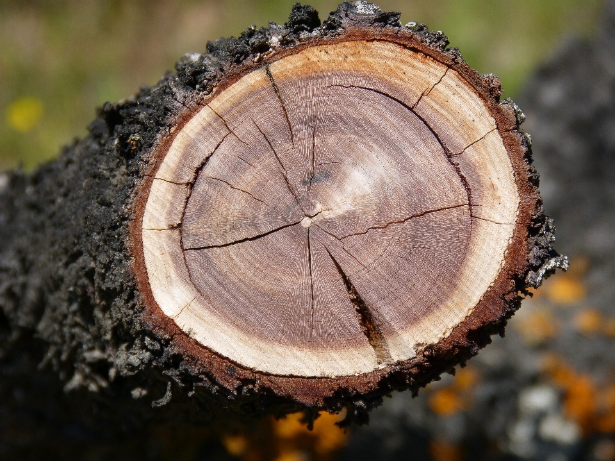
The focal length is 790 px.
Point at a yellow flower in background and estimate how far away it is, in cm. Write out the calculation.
Pixel: (24, 113)
Edge pixels: (8, 125), (41, 102)
Size in the image = sqrt((41 - 8)^2 + (125 - 102)^2) = 40 px
Physical size ≈ 2.5 cm
Distance from the camera = focal length * physical size / size in the image = 790 * 2.5 / 40 = 49.4 cm
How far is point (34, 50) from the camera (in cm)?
49.2
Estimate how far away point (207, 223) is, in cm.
23.9
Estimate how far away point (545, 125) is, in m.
0.470
